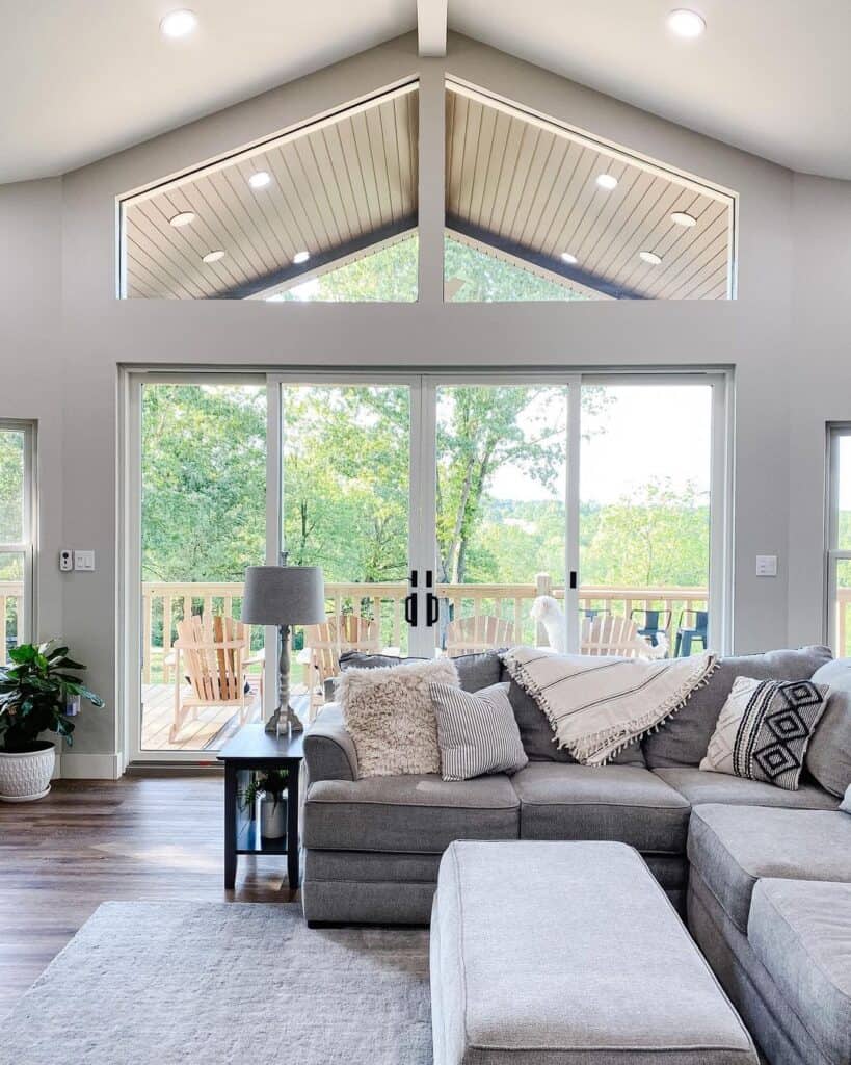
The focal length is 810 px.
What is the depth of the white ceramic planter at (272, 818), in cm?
309.8
